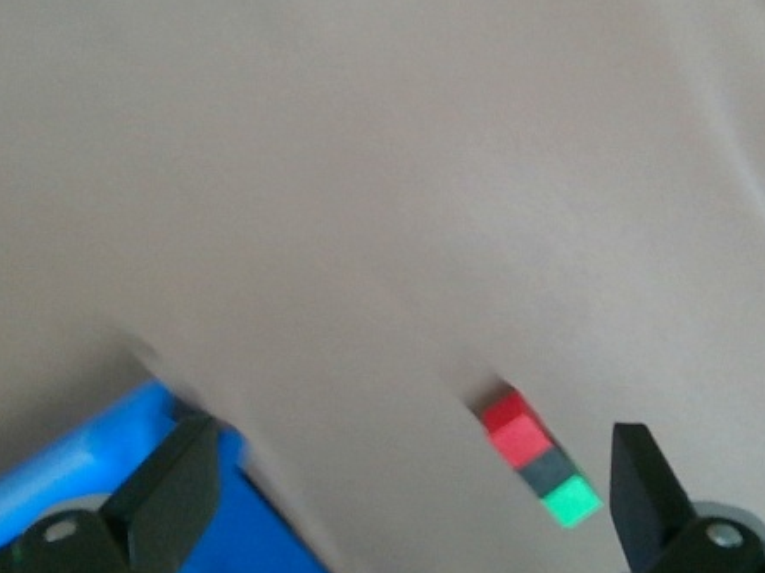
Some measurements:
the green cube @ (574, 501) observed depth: 51.8 centimetres.
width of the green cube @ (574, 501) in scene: 3.8 centimetres.
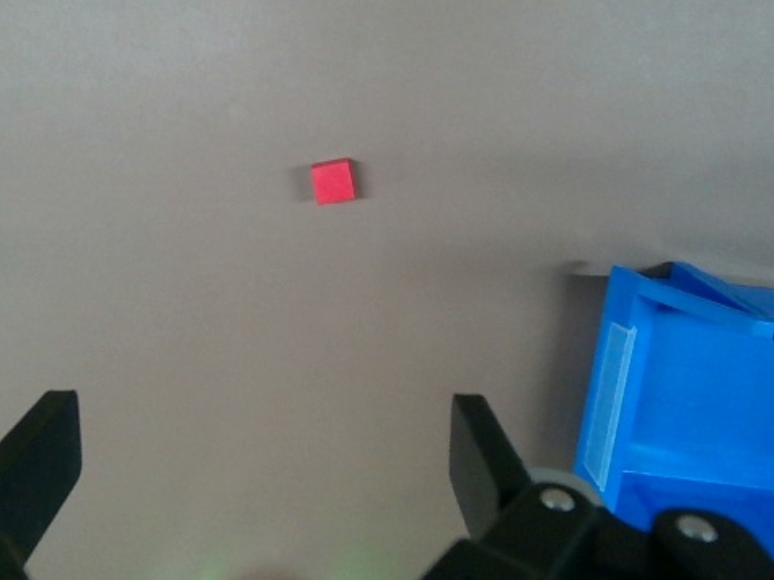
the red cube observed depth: 59.1 centimetres.
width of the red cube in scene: 3.8 centimetres.
